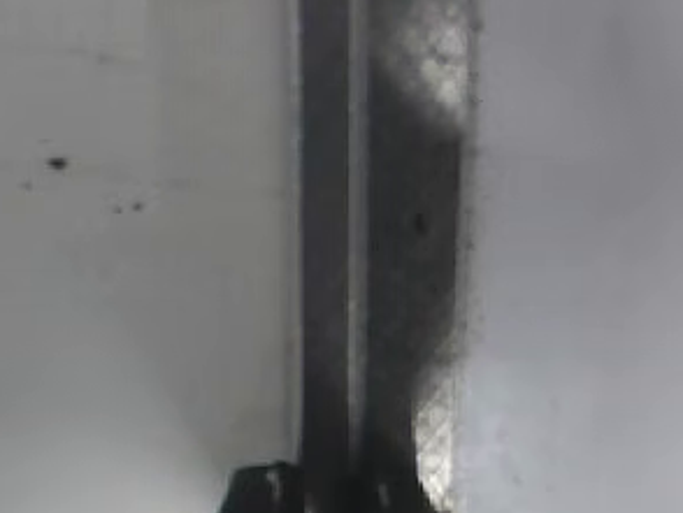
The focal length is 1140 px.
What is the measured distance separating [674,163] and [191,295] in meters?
0.050

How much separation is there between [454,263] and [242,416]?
0.029 metres

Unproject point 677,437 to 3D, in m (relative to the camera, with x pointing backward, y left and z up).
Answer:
(-0.126, -0.036, -0.019)

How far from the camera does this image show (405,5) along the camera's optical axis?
108mm

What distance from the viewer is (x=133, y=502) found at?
12.7cm

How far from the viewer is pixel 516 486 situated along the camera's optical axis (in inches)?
4.98

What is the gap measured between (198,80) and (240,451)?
0.137 ft

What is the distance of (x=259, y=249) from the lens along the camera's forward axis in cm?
11.7

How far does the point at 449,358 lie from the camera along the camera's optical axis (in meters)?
0.121

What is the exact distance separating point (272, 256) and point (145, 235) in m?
0.013

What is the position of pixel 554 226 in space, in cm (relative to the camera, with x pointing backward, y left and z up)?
(-11.7, -2.1, 0.3)

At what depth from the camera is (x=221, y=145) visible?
0.113 m

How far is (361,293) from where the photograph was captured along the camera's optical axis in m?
0.118

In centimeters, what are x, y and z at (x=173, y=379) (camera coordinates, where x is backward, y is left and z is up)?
(-12.2, 1.8, -1.3)

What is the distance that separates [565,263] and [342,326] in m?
0.024

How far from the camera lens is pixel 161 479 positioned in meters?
0.126

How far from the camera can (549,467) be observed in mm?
126
